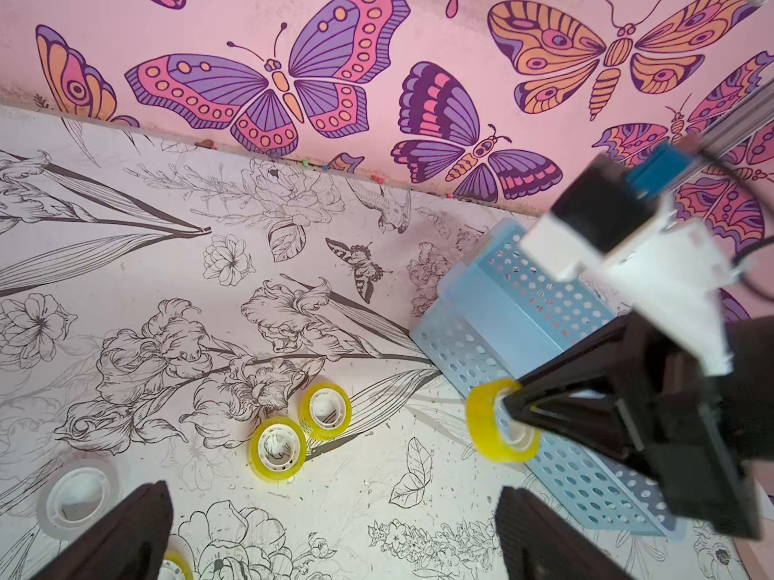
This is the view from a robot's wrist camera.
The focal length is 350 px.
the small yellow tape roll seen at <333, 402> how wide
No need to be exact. roughly 5 centimetres
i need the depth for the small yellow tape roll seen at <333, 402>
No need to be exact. roughly 34 centimetres
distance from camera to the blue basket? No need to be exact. roughly 49 centimetres
